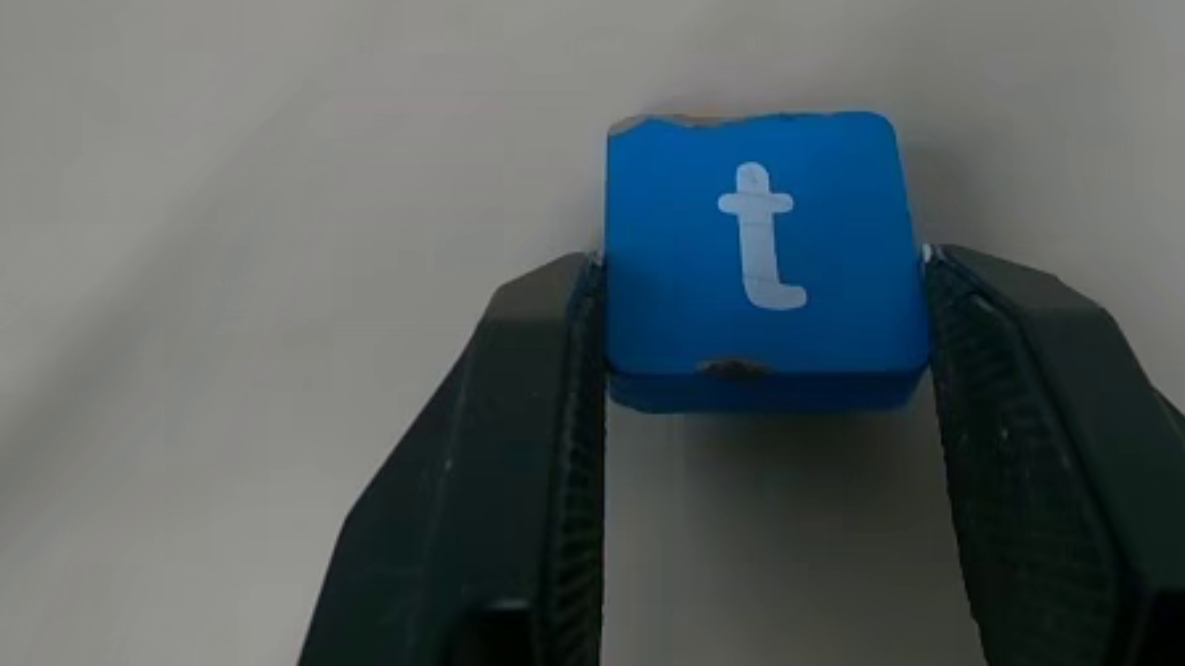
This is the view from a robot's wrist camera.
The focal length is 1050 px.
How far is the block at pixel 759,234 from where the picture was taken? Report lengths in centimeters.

about 10.0 cm

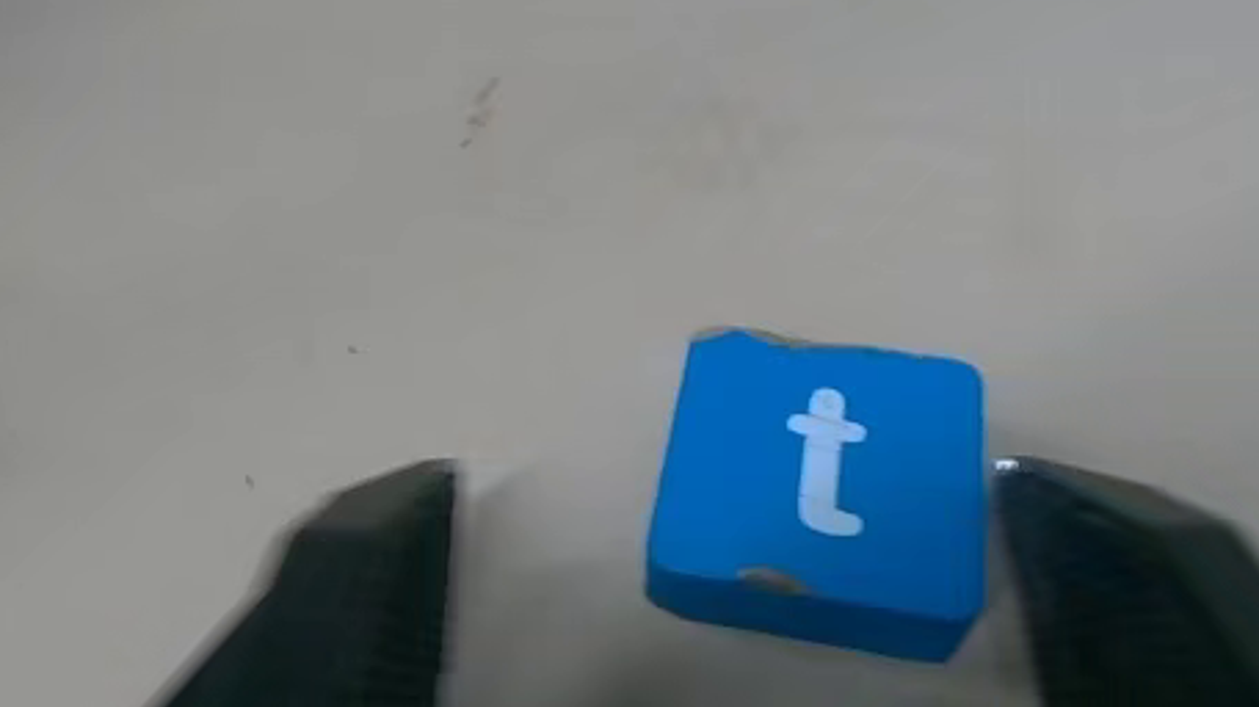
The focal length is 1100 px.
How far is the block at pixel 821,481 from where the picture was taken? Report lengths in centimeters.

about 10.6 cm

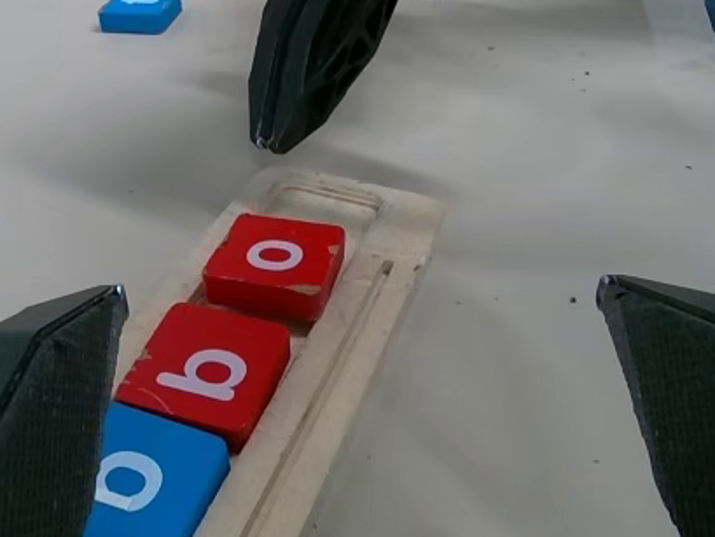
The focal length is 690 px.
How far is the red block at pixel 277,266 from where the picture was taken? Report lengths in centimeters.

about 17.2 cm

